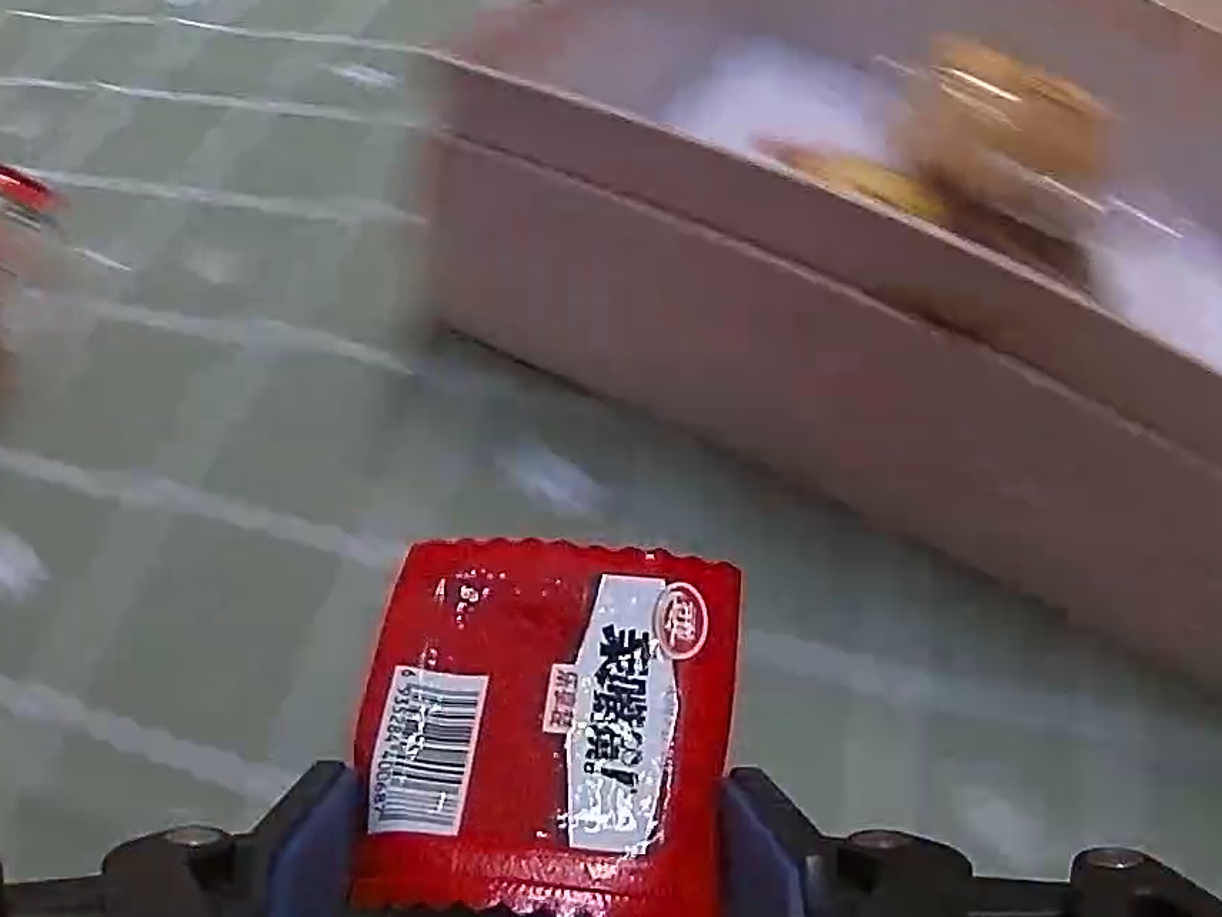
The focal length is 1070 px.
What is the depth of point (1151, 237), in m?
0.288
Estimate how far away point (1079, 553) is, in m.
0.186
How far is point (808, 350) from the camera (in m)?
0.191
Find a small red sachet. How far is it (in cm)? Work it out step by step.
Location: (547, 706)
Edges: (358, 723), (725, 748)
Size in pixels = sqrt((725 - 358)^2 + (748 - 723)^2) = 368 px
Real size ≈ 4.9 cm
Depth = focal length * real size / size in pixels = 1070 * 4.9 / 368 = 14.2 cm
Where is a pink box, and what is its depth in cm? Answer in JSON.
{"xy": [1174, 447], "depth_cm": 16.0}
